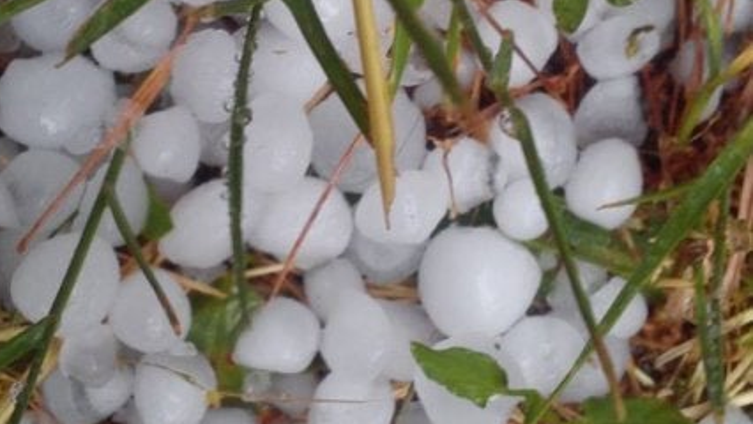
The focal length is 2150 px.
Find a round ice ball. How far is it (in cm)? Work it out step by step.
Pixel: (476, 281)
Opposite edges: (419, 280), (538, 283)
Apparent size = √((538 - 419)² + (283 - 280)²) = 119 px
True size ≈ 1.4 cm
Distance from the camera = focal length × true size / apparent size = 2150 × 1.4 / 119 = 25.3 cm
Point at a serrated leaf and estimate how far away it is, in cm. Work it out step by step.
Pixel: (462, 371)
Opposite edges: (410, 348), (508, 389)
Apparent size = √((508 - 410)² + (389 - 348)²) = 106 px
True size ≈ 1.2 cm
Distance from the camera = focal length × true size / apparent size = 2150 × 1.2 / 106 = 24.3 cm
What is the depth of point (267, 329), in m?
0.26
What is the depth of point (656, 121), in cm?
26.3
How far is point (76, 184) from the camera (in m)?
0.25
